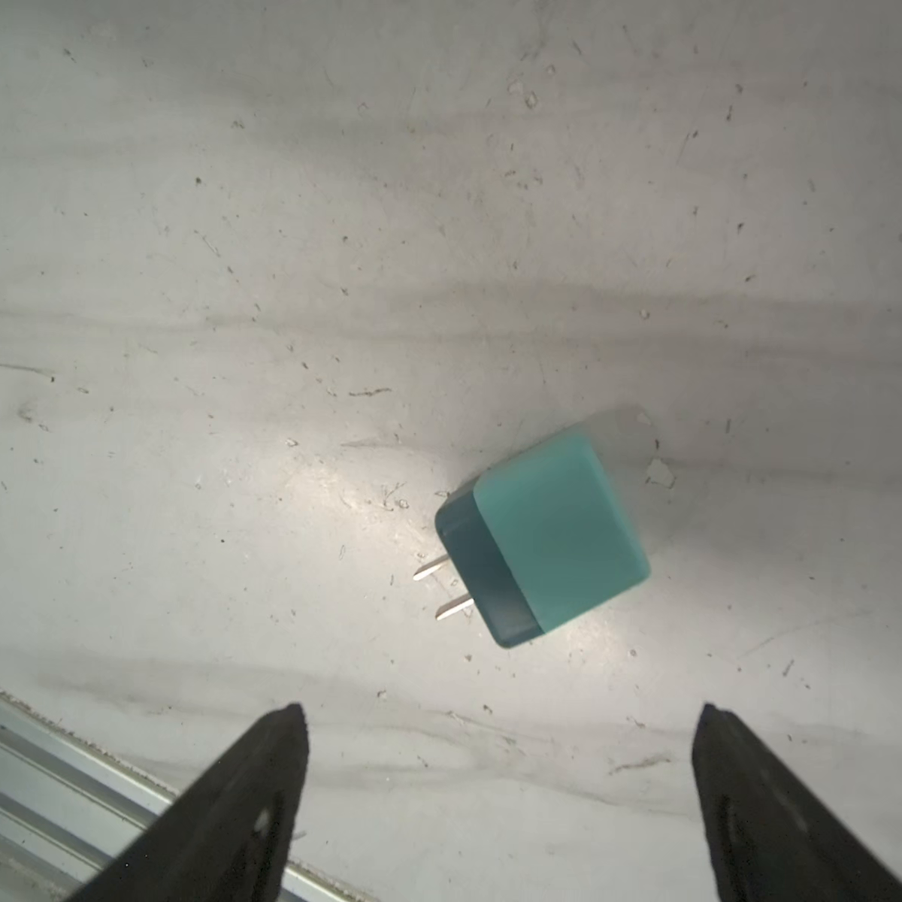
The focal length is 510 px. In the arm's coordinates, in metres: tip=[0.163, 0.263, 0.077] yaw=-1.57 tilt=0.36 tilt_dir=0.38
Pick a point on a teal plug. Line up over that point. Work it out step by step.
Teal plug: at (542, 540)
Going straight down, the gripper lands at: (523, 640)
Gap right in the picture ~ 0.005 m
Gap up in the picture ~ 0.025 m
Picture right, in the arm's axes = (cos(yaw), sin(yaw)) = (cos(-1.57), sin(-1.57)) = (0.001, -1.000)
Picture up, in the arm's axes = (-sin(yaw), cos(yaw)) = (1.000, 0.001)
Move = gap right * picture right + gap up * picture up = 0.005 * (0.001, -1.000) + 0.025 * (1.000, 0.001) = (0.025, -0.005) m
New position = tip + move = (0.163, 0.263) + (0.025, -0.005) = (0.188, 0.258) m
Distance to move = sqrt(0.025**2 + (-0.005)**2) = 0.025 m
Lined up before the move (within 0.02 m)? 0.025 >= 0.02, so no
